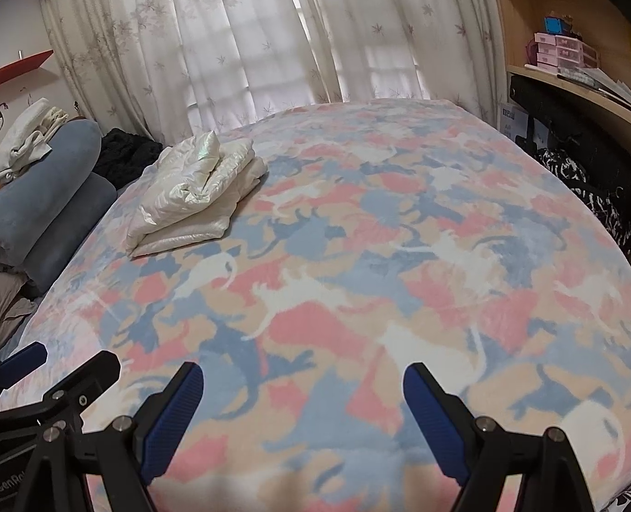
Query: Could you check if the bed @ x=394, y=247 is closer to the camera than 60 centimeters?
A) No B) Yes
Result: B)
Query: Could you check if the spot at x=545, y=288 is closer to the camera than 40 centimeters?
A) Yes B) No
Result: A)
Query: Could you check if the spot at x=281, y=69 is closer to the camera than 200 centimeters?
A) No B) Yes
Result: B)
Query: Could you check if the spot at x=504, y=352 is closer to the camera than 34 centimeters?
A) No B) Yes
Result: B)
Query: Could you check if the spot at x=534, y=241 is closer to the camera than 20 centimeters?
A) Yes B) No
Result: B)
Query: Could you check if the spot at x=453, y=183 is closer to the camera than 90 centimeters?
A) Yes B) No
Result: A)
